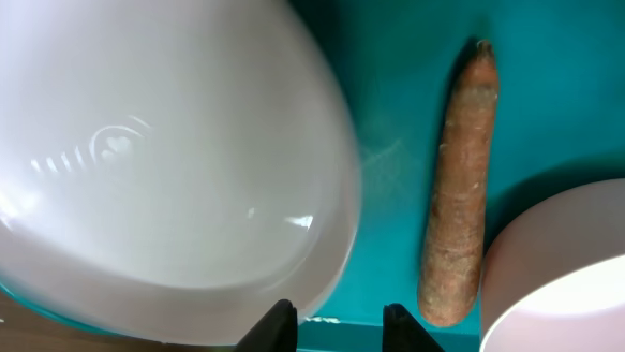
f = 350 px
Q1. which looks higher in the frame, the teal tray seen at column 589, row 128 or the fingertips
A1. the teal tray seen at column 589, row 128

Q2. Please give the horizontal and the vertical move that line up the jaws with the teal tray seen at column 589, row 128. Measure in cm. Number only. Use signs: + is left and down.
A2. -9.3, -3.8

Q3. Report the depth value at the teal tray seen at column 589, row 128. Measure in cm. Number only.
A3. 12.9

